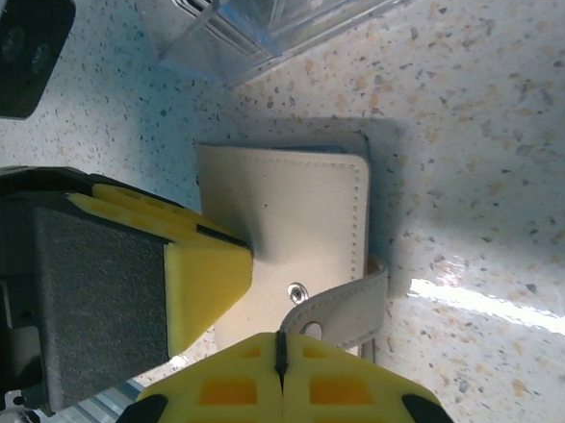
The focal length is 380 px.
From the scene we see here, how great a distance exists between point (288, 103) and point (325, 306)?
2.97 inches

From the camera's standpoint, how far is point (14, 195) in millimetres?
103

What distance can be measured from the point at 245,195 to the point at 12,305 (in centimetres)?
8.0

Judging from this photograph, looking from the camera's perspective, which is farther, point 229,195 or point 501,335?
point 229,195

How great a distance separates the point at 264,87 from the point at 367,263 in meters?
0.075

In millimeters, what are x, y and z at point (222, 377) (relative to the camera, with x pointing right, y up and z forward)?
(-11, -31, 70)

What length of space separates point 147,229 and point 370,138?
7.5 cm

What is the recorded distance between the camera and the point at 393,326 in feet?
0.451

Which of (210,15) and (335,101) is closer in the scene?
(210,15)

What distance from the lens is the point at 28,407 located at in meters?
0.107

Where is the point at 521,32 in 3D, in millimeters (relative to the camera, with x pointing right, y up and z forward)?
(60, 45, 95)

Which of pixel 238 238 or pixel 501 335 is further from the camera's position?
pixel 238 238

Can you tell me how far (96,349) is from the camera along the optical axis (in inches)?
4.08

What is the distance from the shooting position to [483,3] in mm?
98

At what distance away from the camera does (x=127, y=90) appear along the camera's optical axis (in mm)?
189

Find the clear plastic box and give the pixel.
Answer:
[286, 22]

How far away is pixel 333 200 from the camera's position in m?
0.121

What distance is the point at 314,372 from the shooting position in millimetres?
70
